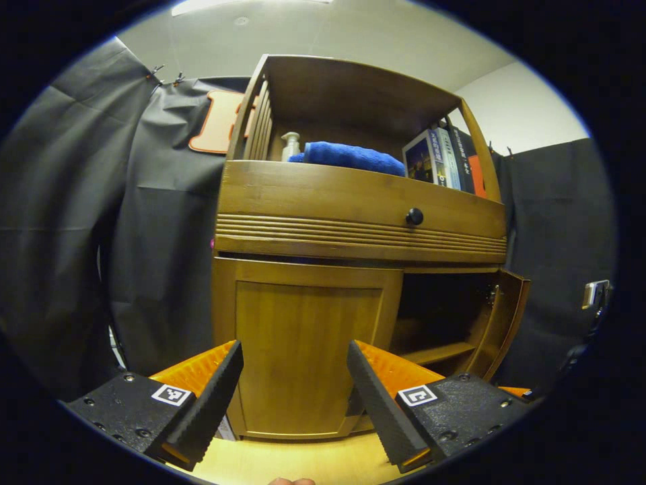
Input: In the actual world, the point at <243, 112> is how far from the brown wooden shoe cabinet at <361, 222>? Use inches.
Output: 11.5 in
Input: So how far away from us is the point at <141, 239> in this picture? Use inches.
Output: 16.6 in
Input: Estimate depth: the brown wooden shoe cabinet at <361, 222>. Use inches.
Output: 11.1 in
Input: Judging from the image, how far is the point at <136, 202> from the point at <354, 192>? Use inches.
Output: 22.0 in
Input: How far does the point at <243, 112> lie from the point of view of this shot? Use inches.
Output: 11.5 in
Input: How much farther away does the point at <457, 297> sit than the point at <359, 347>? Use inches.
Output: 12.8 in
